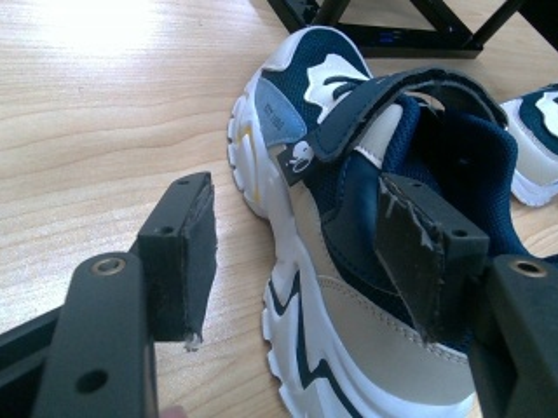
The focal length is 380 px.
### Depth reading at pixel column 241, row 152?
about 19.1 cm

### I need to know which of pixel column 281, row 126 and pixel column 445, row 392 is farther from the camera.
pixel column 281, row 126

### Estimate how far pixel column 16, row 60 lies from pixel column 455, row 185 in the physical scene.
about 21.0 cm

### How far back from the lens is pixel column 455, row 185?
about 15.5 cm

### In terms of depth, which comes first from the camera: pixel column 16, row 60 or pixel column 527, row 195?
pixel column 16, row 60

